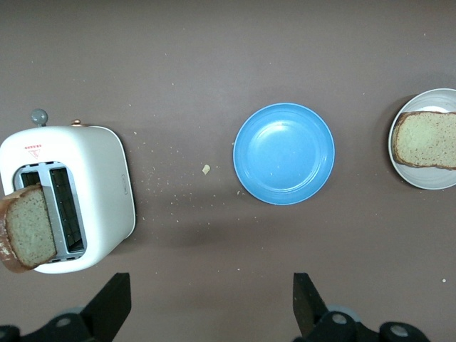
Reading the picture downward from its upper edge, which comes last, the toaster located at 76,160 or the top bread slice located at 27,245?
the top bread slice
Which side edge of the frame is the toaster located at 76,160 closest to: right or left?
left
If y counts upward from the bottom of the image, does max(y of the toaster located at 76,160, y of the top bread slice located at 27,245) equal the y of the toaster located at 76,160?
yes
For 'the gripper does not have the toaster located at 76,160 on its ___ side' to be accurate in the camera view, which word goes in the blank, left or right?
right
